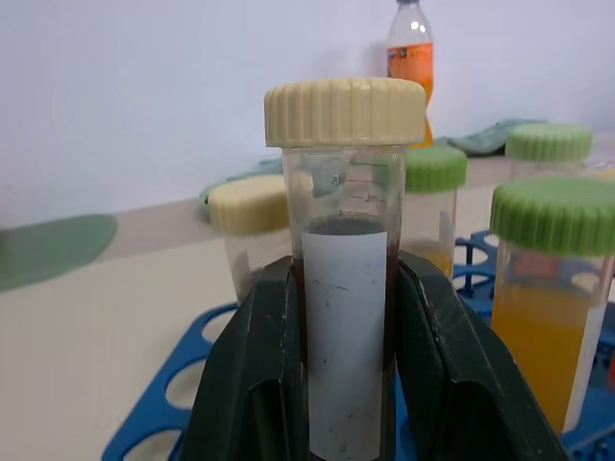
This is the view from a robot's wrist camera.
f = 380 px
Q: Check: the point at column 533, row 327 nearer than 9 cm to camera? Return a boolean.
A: false
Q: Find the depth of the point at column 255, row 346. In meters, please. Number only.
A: 0.064
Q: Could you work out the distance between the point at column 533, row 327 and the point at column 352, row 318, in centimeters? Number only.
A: 6.8
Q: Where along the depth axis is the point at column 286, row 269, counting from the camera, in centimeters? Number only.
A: 8.8
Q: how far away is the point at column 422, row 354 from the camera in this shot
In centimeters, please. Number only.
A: 6.7
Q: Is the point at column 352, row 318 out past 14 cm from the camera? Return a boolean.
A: false
